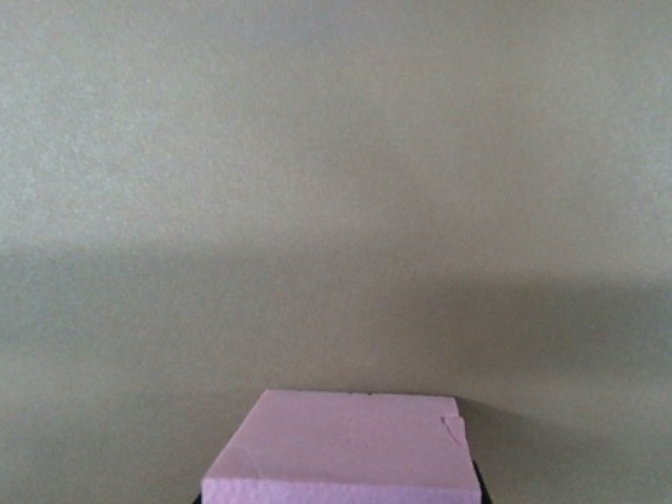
Q: distance between the purple block near (338, 494) and the surface at (502, 471)? Roughly is fine.
0.08 metres
Which is farther from the spot the photo was taken from, the purple block near (338, 494) or the surface at (256, 3)?
The surface at (256, 3)
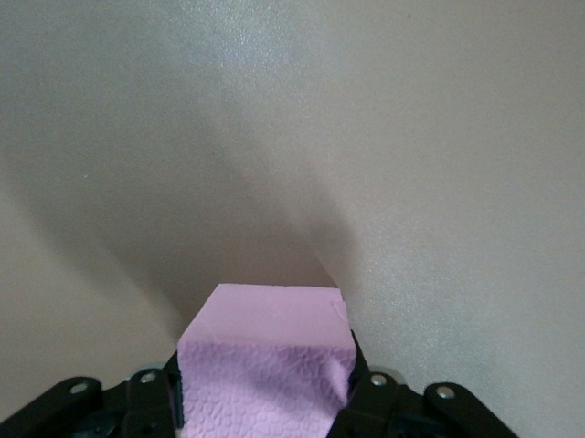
Q: distance between the pink block near (265, 364) and the surface at (57, 29)? Roughly is fine.
0.17 metres
Which is farther from the spot the photo was taken from, the surface at (563, 206) or the pink block near (265, 364)?
The surface at (563, 206)
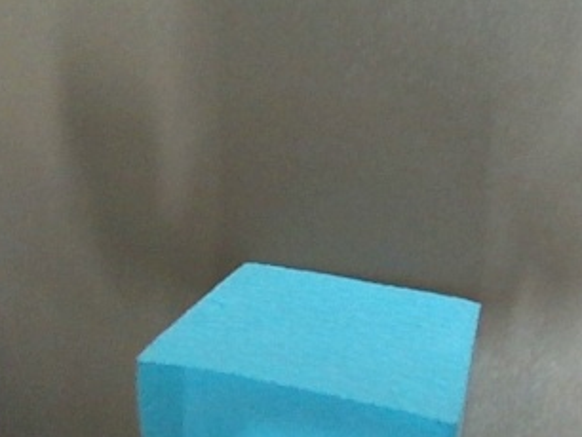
Q: distance between the surface at (174, 318) and the surface at (132, 365)? Roughly is fine.
0.02 metres
Which is farther from the spot the photo was taken from, the surface at (132, 365) or the surface at (548, 266)?
The surface at (132, 365)
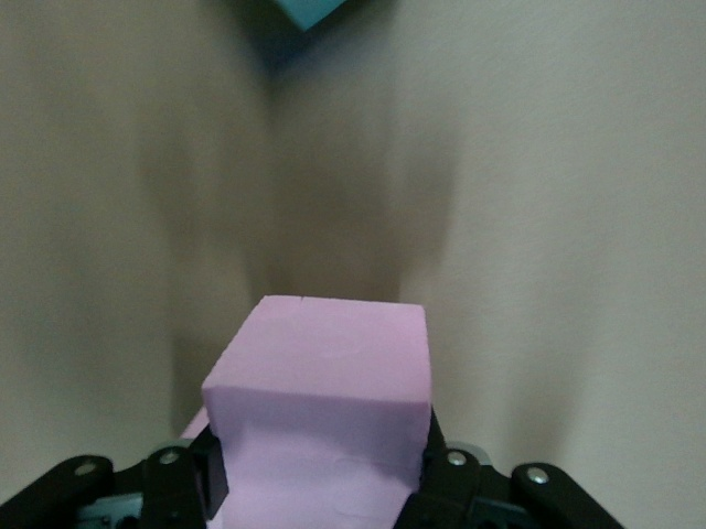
Q: distance between the pink cube near (321, 396) and the surface at (620, 165)? Roughly is fine.
0.17 metres
Which is farther from the spot the photo was taken from, the pink cube near (321, 396) or the surface at (228, 158)?
The surface at (228, 158)
